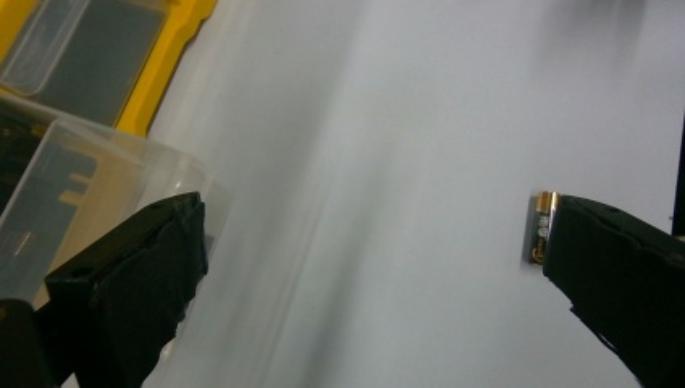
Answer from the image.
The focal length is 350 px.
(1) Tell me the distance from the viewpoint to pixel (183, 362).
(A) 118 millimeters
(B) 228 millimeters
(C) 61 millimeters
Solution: (B)
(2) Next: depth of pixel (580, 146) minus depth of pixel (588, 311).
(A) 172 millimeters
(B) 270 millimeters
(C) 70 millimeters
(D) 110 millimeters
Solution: (A)
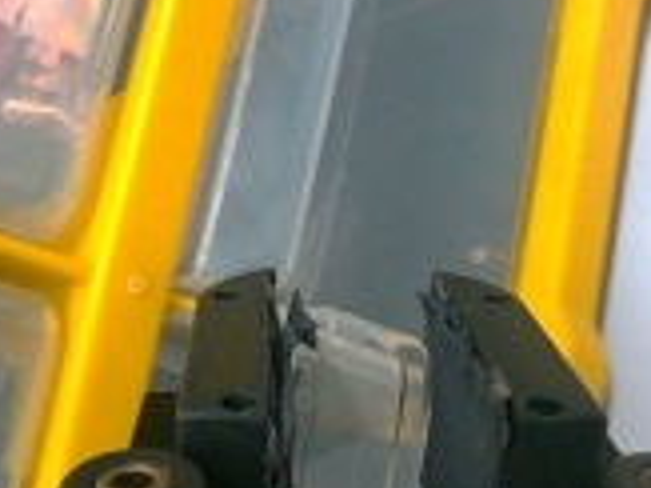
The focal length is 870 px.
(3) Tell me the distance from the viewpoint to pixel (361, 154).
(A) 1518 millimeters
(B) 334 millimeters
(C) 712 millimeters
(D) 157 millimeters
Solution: (D)
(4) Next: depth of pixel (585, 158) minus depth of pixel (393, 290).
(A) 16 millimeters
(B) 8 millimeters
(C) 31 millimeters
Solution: (C)
